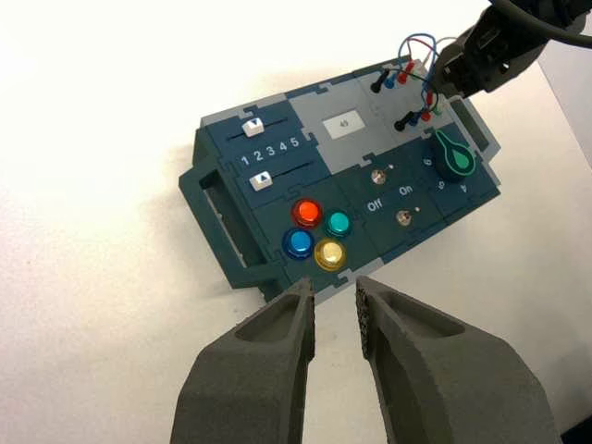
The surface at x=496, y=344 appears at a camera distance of 8.1 centimetres.
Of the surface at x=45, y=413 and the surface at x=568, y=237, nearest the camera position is the surface at x=45, y=413.
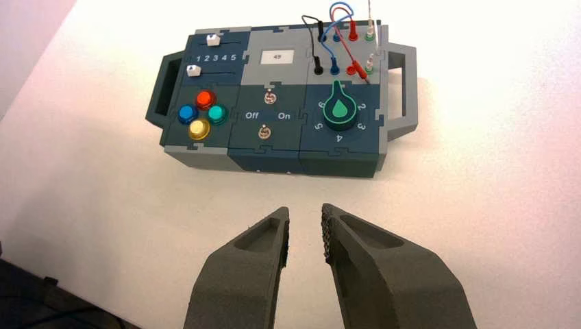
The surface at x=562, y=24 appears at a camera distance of 45.6 centimetres.
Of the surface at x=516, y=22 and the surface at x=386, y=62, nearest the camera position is the surface at x=386, y=62.
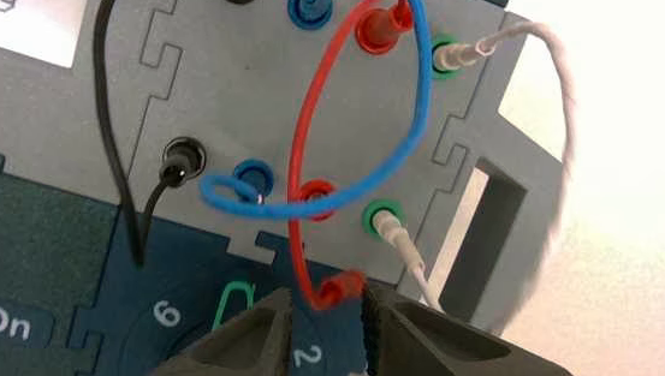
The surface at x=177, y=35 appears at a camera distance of 15.5 centimetres.
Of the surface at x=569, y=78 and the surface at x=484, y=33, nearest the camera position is the surface at x=484, y=33.
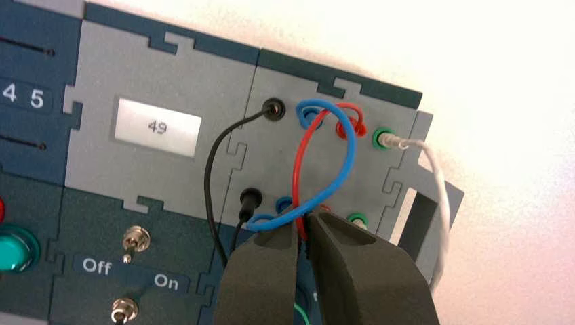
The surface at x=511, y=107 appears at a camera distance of 25.7 centimetres.
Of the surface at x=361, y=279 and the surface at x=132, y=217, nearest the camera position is the surface at x=361, y=279.
